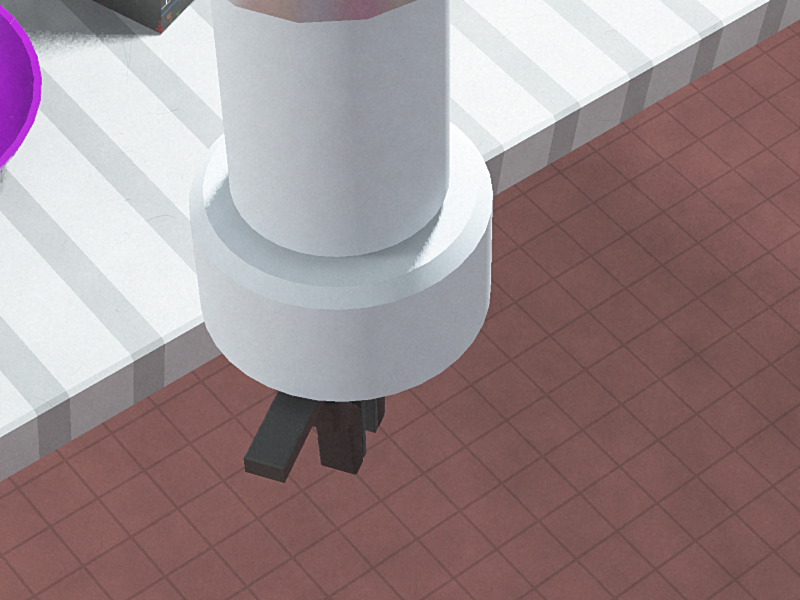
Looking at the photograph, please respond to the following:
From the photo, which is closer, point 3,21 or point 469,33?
point 3,21

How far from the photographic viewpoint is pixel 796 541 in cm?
177.2

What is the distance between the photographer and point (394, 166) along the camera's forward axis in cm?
47.7

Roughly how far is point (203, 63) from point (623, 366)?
1.017 m

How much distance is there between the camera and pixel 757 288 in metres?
1.934

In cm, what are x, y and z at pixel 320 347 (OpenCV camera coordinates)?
(-1.8, 1.1, 50.1)

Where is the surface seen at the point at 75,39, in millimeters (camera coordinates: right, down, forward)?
(-129, -104, 898)

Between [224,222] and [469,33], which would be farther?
[469,33]

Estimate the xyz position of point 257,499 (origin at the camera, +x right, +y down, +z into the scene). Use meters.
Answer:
(-0.111, 0.155, 1.751)

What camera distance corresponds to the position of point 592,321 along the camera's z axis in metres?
1.894

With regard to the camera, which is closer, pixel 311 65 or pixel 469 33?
pixel 311 65

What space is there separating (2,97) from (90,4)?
3.04 inches

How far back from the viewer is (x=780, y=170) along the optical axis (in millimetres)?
2025

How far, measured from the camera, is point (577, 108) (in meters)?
0.902

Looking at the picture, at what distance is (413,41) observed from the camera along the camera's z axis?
455 millimetres

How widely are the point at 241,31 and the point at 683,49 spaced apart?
0.502 m

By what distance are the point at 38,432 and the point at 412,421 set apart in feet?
3.380

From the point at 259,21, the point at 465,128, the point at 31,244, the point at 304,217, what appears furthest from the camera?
the point at 465,128

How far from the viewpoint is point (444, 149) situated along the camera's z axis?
49.2 cm

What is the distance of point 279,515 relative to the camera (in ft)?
5.719

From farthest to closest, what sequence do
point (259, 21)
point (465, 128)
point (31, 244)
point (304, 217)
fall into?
point (465, 128), point (31, 244), point (304, 217), point (259, 21)

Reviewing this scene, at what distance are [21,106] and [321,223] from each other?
379mm

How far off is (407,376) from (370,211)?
0.048 m
